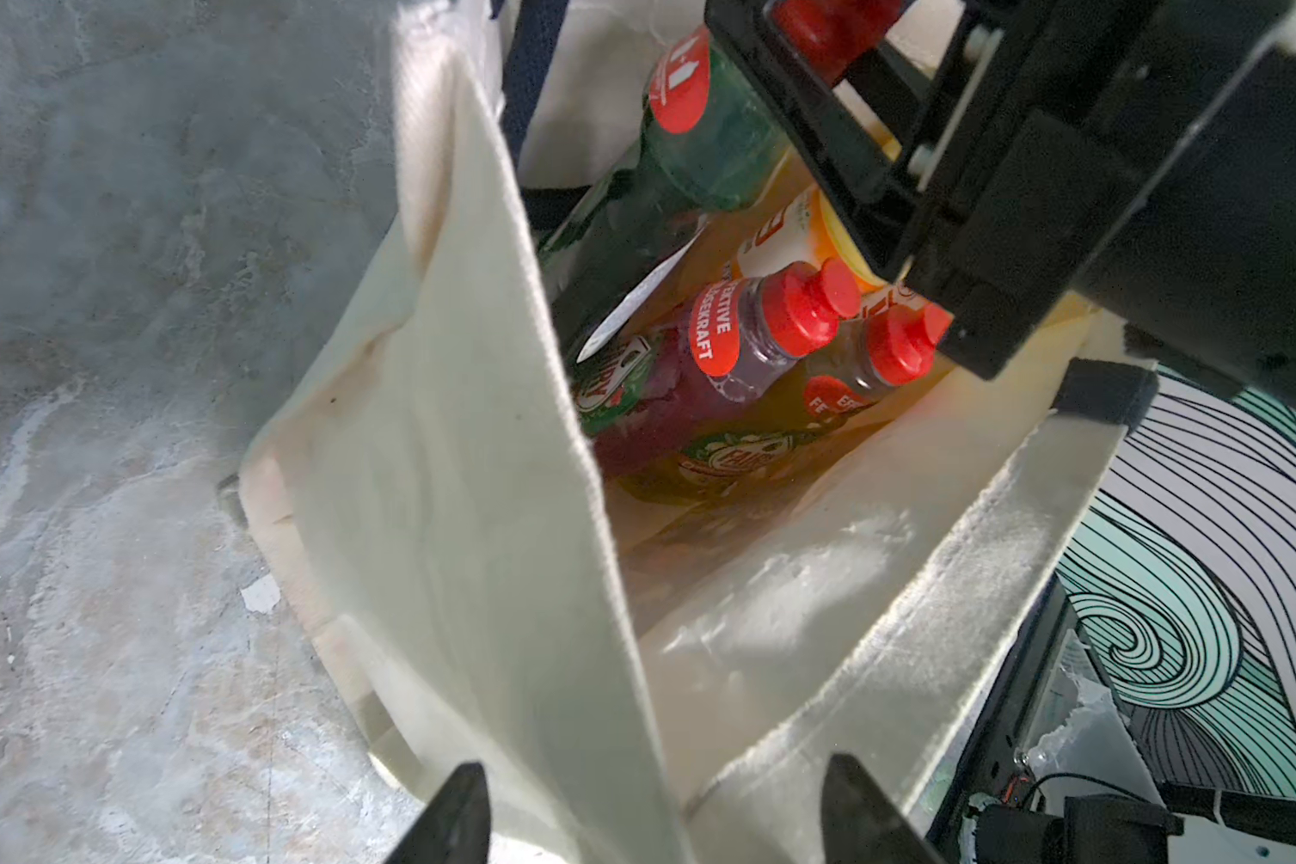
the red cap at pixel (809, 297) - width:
3.6 cm.
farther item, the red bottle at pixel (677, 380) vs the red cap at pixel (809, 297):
The red bottle.
